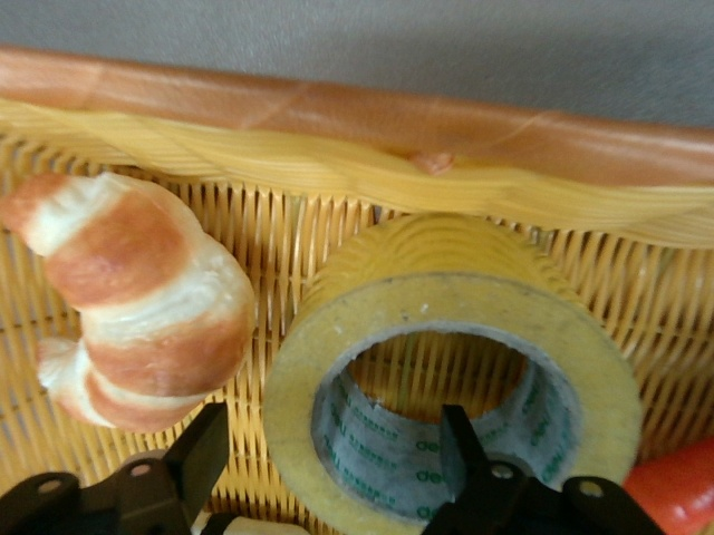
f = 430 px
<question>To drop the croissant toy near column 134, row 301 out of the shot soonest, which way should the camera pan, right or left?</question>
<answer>right</answer>
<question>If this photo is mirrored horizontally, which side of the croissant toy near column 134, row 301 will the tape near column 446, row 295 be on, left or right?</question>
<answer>left</answer>
